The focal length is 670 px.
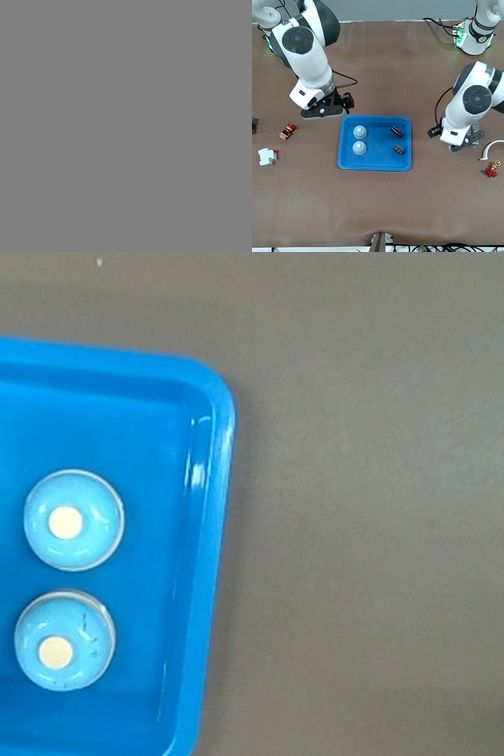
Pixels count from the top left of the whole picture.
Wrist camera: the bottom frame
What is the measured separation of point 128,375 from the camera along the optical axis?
1.310 ft

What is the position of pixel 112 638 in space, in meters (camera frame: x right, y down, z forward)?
(-0.088, 0.085, 0.414)

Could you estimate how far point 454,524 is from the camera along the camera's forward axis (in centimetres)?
45.4

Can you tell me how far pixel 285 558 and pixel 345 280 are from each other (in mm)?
181

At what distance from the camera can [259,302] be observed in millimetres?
437

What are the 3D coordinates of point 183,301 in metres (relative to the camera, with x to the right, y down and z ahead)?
(-0.044, -0.130, 0.431)

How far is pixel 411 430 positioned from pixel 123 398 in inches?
7.33

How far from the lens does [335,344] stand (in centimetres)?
44.3

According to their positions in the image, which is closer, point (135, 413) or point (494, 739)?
point (135, 413)

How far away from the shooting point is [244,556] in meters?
0.438

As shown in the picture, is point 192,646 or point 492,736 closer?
point 192,646

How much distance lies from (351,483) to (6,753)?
0.278 meters

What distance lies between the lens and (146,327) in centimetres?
42.8

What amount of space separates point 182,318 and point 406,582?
0.735 ft

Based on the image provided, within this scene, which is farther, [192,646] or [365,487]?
[365,487]

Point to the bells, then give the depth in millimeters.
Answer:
(71, 520), 380 millimeters

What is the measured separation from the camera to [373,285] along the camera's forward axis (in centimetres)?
44.5

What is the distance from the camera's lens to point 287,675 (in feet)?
1.454
